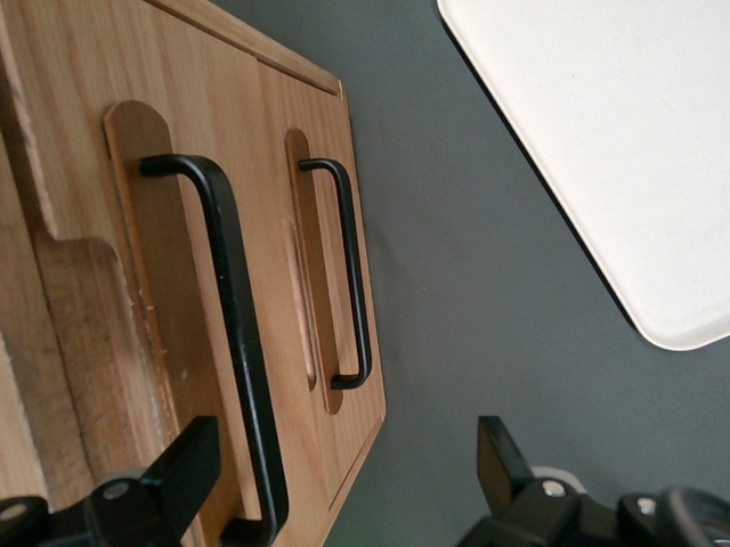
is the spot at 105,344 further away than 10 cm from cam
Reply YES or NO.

YES

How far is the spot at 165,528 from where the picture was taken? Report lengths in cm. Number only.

8.0

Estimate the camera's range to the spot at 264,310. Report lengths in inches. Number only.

9.8

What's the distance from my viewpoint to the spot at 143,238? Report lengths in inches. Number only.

6.3

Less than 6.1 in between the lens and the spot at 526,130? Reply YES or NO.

NO

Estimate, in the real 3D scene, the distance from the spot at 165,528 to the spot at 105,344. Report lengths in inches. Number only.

3.9

